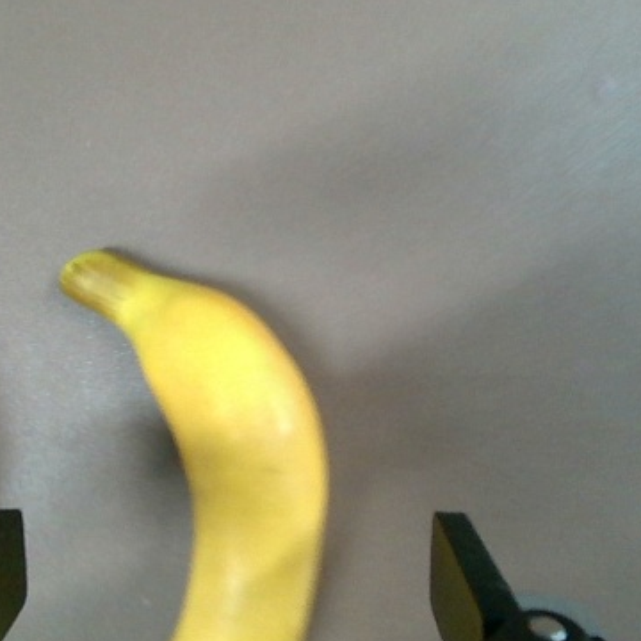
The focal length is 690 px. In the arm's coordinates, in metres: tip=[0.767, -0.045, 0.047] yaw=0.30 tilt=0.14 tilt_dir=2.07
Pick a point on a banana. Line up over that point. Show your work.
Banana: pixel (227, 387)
Where the gripper would land: (231, 536)
Gap right in the image ≈ -0.001 m
Gap up in the image ≈ 0.038 m
Image right, in the arm's axes = (cos(yaw), sin(yaw)) = (cos(0.30), sin(0.30)) = (0.955, 0.296)
Image up, in the arm's axes = (-sin(yaw), cos(yaw)) = (-0.296, 0.955)
Move = gap right · image right + gap up · image up = -0.001 · (0.955, 0.296) + 0.038 · (-0.296, 0.955) = (-0.012, 0.036) m
Goal = tip + move = (0.767, -0.045) + (-0.012, 0.036) = (0.755, -0.009) m
Length of the move = √((-0.012)² + 0.036²) = 0.038 m
Lined up before the move (within 0.02 m)? 0.038 ≥ 0.02, so no
